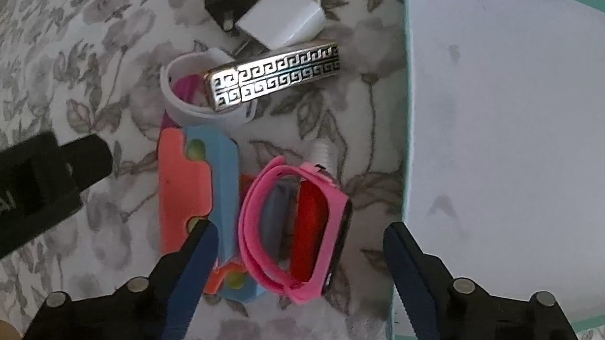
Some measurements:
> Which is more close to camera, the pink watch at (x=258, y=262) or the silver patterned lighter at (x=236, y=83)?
pink watch
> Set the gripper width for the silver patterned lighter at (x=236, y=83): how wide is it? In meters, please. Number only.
0.021
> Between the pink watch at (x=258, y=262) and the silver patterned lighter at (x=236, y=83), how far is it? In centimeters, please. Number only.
8.7
